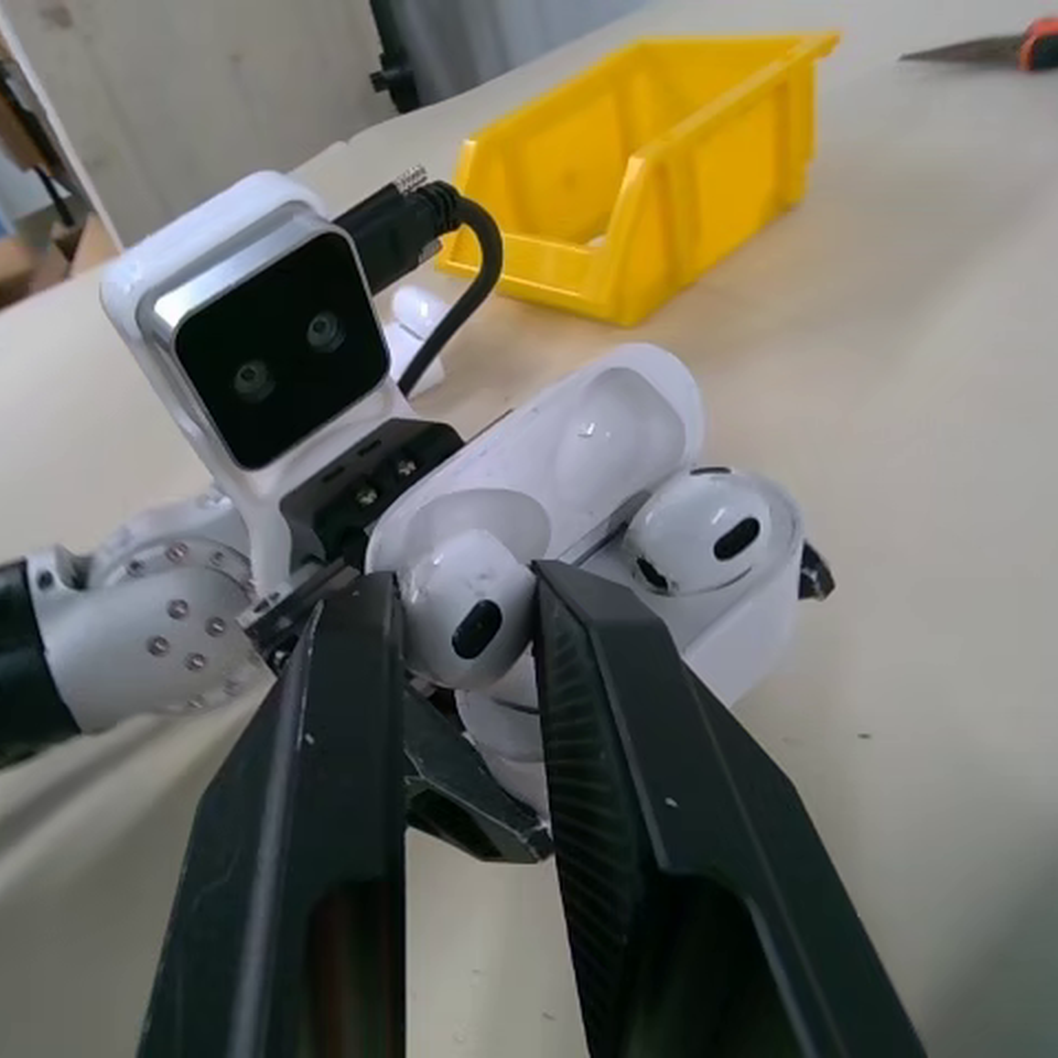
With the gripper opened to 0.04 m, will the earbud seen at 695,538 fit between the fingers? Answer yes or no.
yes

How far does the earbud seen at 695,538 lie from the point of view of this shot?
0.116 m

